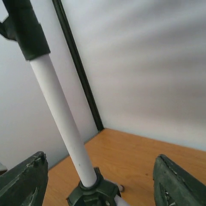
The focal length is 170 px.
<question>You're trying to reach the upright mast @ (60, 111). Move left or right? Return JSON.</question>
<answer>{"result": "left"}</answer>
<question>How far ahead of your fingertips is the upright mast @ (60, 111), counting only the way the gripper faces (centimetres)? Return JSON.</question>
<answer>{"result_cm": 7.8}</answer>
